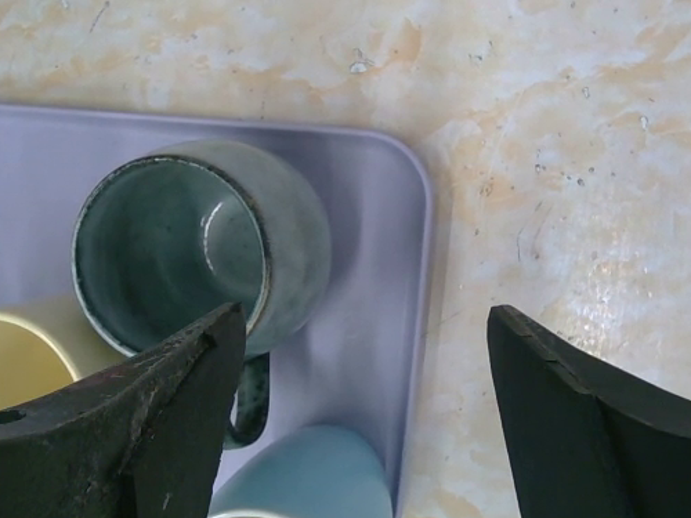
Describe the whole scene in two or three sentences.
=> A pale purple-grey tray with a raised rim sits on a cream and tan marbled surface. A dark grey-green cup lies tipped in it, with a pale yellow cup and a blue one partly in view nearby. Two dark gripper fingers come in from the bottom of the view.
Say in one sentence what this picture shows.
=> A gripper's two dark fingers reach over a pale purple-grey tray holding a few cups on a marbled surface.
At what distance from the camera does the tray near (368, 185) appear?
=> 26.9 cm
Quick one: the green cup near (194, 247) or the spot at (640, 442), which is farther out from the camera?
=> the green cup near (194, 247)
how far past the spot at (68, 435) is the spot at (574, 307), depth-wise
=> 18.8 cm
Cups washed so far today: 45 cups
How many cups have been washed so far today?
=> 45 cups have been washed so far today.
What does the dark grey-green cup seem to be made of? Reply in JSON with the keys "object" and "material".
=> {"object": "dark grey-green cup", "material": "ceramic"}
